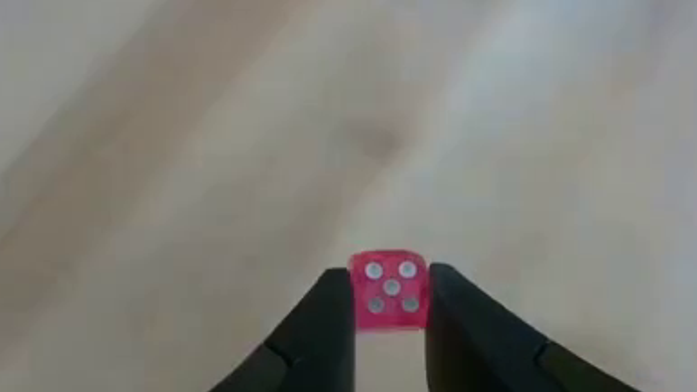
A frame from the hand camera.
Can you tell if the surface at (585, 103) is closer to the camera than the surface at (223, 140)? (yes/no) no
In three-dimensional space, how far apart are the surface at (558, 143) and the surface at (517, 47)? 3.0 cm
Is the camera more than 30 cm away from the surface at (443, 84)? (yes/no) no
